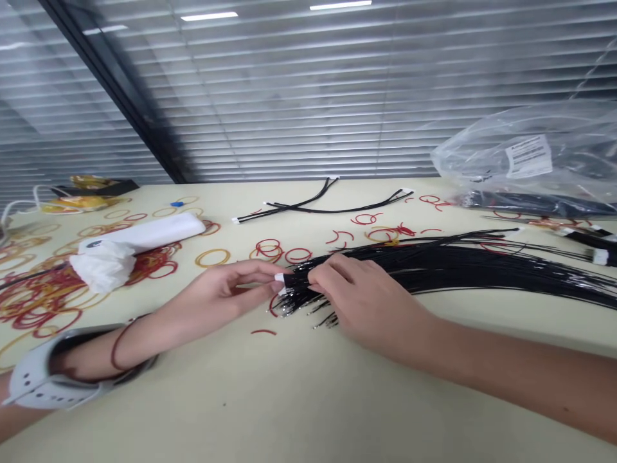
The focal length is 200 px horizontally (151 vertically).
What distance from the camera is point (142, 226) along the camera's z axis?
1.075 feet

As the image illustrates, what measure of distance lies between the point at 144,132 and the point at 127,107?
2.35 inches

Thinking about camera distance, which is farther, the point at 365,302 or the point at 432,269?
the point at 432,269

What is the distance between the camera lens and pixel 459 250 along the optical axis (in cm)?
24.1

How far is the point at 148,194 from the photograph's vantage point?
545mm

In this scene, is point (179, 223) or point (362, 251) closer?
point (362, 251)

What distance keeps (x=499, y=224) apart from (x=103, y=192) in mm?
843

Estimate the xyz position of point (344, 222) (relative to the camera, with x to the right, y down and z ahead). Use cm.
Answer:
(6.2, -2.1, 33.6)

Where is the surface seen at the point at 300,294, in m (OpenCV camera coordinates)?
(-0.008, 0.090, 0.219)

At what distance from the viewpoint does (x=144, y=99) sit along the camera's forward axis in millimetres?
441

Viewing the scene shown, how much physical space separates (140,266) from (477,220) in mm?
498

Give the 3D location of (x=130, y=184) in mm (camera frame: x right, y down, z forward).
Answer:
(-471, -167, 579)

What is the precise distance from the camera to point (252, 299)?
0.182m

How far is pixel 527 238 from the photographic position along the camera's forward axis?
252mm

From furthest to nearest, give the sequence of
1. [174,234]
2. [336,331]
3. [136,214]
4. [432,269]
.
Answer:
1. [136,214]
2. [174,234]
3. [432,269]
4. [336,331]

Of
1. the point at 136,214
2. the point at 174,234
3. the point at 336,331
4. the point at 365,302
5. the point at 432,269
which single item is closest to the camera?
the point at 365,302

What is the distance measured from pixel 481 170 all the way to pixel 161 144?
691 millimetres

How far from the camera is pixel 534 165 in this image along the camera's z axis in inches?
10.80

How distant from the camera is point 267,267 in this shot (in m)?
0.206

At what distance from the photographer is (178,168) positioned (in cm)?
55.6

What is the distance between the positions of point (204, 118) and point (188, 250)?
409 millimetres

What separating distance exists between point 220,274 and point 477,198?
40.6 centimetres
